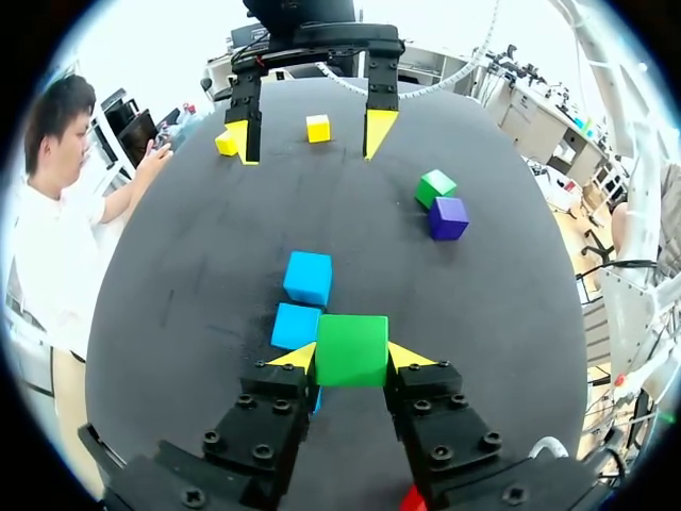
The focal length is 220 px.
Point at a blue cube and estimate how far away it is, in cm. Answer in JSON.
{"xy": [309, 272], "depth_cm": 16.2}
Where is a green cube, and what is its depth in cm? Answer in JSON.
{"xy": [351, 356], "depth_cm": 8.9}
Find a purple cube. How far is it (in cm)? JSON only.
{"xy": [448, 218], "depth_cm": 18.8}
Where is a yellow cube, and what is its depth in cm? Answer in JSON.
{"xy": [317, 122], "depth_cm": 26.5}
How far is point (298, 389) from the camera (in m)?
0.064
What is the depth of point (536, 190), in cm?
27.1
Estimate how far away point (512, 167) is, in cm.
29.2
